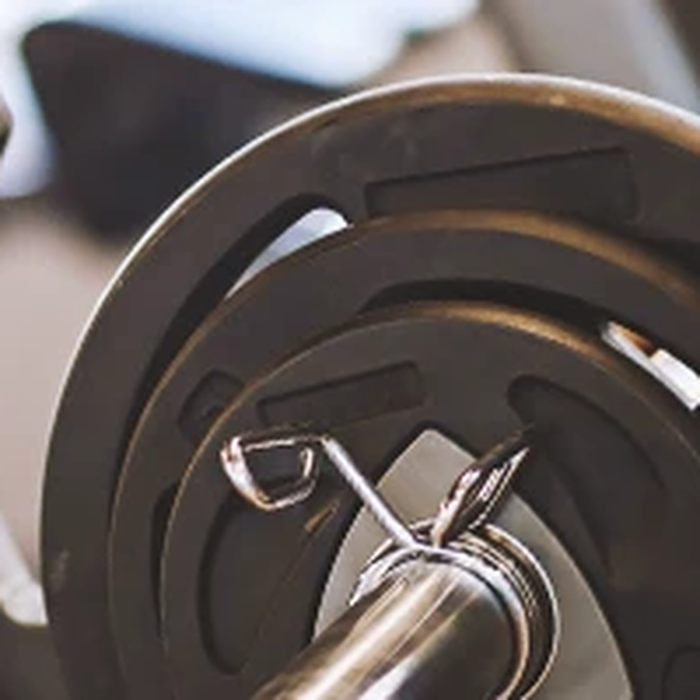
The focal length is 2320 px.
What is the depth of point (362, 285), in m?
0.76
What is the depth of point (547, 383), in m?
0.73
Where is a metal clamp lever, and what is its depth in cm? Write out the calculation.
Location: (365, 491)
Edge pixels: (225, 467), (505, 498)
Span in the image = √((505 − 225)² + (498 − 467)²) = 282 px
Real span ≈ 9.0 cm
Distance from the camera = focal length × real span ÷ span in the image = 2320 × 9.0 ÷ 282 = 74.0 cm
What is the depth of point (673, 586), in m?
0.74
